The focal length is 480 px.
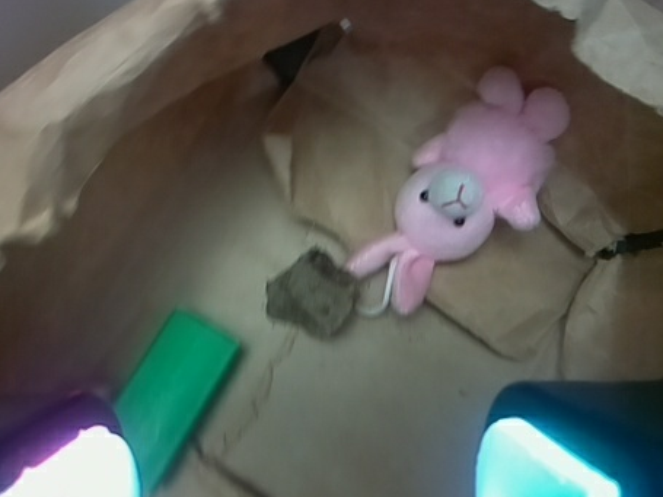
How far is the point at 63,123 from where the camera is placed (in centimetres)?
10.0

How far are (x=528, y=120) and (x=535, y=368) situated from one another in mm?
102

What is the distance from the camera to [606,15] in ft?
0.380

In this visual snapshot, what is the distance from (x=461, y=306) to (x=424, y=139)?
2.90 inches

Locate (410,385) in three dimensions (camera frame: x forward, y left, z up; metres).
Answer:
(0.204, -0.033, -0.058)

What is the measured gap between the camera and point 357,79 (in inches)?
8.33

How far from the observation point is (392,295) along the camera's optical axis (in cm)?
19.1

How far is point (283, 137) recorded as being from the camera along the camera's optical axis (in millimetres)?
193

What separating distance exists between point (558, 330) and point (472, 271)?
0.144 feet

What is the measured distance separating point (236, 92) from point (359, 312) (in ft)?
0.361

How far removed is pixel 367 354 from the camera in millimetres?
207

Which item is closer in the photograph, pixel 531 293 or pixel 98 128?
pixel 98 128

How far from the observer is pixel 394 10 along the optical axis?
0.164 meters

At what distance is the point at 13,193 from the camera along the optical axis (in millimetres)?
99

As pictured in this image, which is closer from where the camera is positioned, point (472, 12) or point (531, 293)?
point (472, 12)

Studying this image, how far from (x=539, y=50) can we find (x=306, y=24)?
0.256 feet

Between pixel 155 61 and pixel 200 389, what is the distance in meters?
0.124

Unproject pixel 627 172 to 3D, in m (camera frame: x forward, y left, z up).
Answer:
(0.174, -0.105, 0.027)

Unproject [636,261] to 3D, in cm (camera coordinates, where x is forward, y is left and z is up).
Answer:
(18.5, -11.6, -0.5)

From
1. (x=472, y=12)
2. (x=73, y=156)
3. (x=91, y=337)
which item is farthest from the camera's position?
(x=91, y=337)

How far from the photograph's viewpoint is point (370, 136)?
217 millimetres

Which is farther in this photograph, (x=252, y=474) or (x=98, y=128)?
(x=252, y=474)

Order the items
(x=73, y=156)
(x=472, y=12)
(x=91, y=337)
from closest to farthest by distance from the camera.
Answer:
(x=73, y=156), (x=472, y=12), (x=91, y=337)
